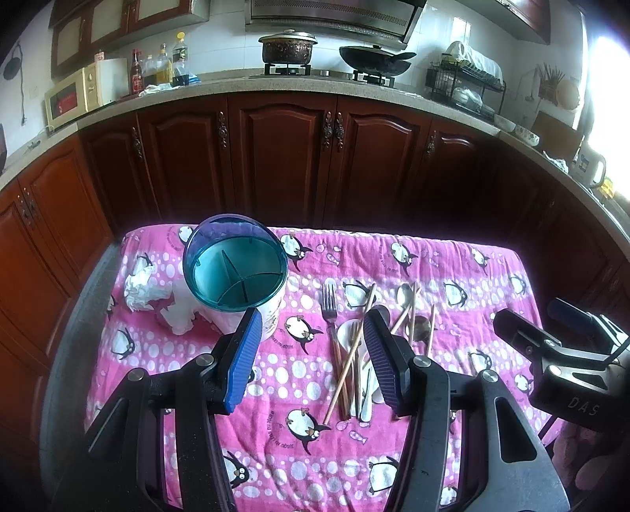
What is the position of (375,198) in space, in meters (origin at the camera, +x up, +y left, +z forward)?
(0.268, -0.287, 1.048)

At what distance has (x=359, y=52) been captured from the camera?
2.414 feet

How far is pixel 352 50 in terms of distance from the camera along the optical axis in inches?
29.60

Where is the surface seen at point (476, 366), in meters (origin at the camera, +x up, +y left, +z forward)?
(-0.174, -0.264, 0.295)

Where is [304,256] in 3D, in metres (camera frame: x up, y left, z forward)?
(0.003, 0.011, 0.399)

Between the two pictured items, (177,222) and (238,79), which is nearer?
(238,79)

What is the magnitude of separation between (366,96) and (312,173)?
38.7 cm

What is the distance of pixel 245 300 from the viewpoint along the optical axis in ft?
0.926

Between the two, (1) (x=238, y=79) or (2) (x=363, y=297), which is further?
(1) (x=238, y=79)

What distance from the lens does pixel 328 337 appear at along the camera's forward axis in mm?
335

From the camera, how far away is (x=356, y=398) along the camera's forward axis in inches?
10.63

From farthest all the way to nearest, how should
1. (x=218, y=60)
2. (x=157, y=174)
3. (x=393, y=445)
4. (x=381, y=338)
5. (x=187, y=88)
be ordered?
1. (x=218, y=60)
2. (x=157, y=174)
3. (x=187, y=88)
4. (x=393, y=445)
5. (x=381, y=338)

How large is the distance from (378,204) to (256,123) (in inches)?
25.24

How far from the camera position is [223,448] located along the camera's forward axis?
0.206 m

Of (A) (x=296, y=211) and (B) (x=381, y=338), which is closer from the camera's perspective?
(B) (x=381, y=338)

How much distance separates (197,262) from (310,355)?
19.1cm

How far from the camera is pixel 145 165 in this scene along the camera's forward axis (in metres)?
0.821

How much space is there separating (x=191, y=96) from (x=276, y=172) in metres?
0.472

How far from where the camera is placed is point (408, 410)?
6.6 centimetres

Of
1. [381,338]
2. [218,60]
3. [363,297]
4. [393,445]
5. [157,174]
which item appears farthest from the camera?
[218,60]

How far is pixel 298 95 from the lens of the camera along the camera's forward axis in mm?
721

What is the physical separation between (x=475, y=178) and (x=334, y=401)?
3.945ft

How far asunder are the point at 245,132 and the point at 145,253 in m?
0.637
